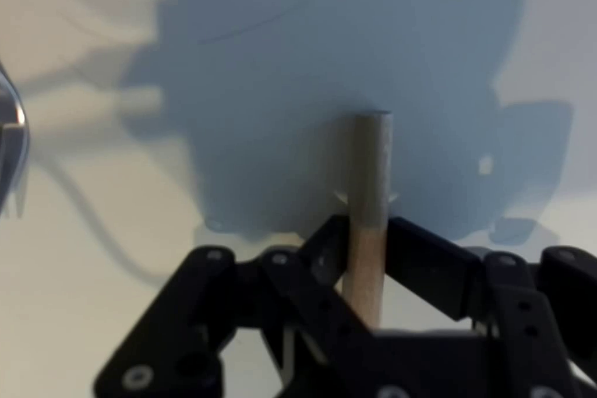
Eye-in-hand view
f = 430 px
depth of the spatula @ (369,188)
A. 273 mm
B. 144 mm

B

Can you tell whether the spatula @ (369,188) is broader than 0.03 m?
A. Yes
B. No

B

